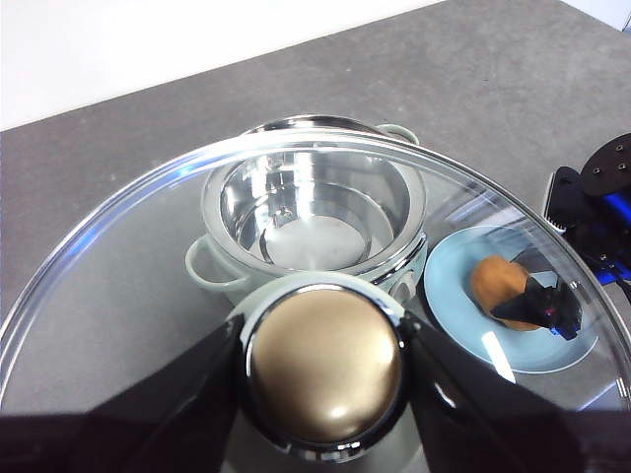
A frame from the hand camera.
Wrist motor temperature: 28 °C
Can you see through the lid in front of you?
Yes, the lid is transparent.
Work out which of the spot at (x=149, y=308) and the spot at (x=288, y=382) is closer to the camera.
The spot at (x=288, y=382).
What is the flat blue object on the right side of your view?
A plate
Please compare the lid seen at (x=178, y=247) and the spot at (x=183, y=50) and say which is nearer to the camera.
That's the lid seen at (x=178, y=247).
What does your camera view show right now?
A clear lid with a round knob is close to the camera, with a metal-lined pot behind it and a blue plate holding an orange-brown item on a dark grey surface.
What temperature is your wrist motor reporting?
My wrist motor is reporting 28 °C.
